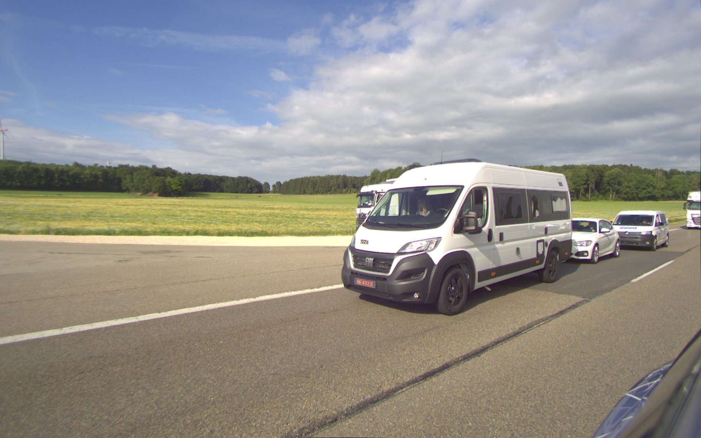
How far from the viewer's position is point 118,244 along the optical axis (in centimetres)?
1727

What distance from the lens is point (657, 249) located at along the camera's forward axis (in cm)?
1538

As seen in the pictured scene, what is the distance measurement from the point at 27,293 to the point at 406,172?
7.50 m

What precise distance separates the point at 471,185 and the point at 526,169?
2.21 metres

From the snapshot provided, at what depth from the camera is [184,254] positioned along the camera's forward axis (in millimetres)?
13123

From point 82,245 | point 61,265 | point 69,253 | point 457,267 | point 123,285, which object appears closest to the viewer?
point 457,267

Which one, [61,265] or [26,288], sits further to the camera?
[61,265]

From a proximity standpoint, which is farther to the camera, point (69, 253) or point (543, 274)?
point (69, 253)

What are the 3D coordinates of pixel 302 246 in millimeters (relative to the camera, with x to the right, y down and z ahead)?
(-1988, 1393, 16561)

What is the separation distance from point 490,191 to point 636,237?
14.0 metres

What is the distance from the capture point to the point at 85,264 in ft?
35.0

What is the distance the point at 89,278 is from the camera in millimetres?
8288

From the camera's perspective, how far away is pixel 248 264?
35.1 feet

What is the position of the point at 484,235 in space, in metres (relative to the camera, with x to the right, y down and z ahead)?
(2.31, 0.34, 6.03)

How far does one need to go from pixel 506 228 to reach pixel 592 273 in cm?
452

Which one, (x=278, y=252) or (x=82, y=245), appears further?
(x=82, y=245)

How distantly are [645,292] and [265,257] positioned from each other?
10127mm

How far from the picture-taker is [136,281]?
7941 millimetres

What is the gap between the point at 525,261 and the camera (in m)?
6.95

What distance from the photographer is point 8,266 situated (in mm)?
9988

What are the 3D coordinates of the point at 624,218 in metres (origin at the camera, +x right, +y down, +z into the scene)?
(13.84, 0.17, 18.01)

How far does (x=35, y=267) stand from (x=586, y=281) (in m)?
14.0

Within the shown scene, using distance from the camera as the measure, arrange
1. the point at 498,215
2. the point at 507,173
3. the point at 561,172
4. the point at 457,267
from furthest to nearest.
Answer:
the point at 561,172 → the point at 507,173 → the point at 498,215 → the point at 457,267
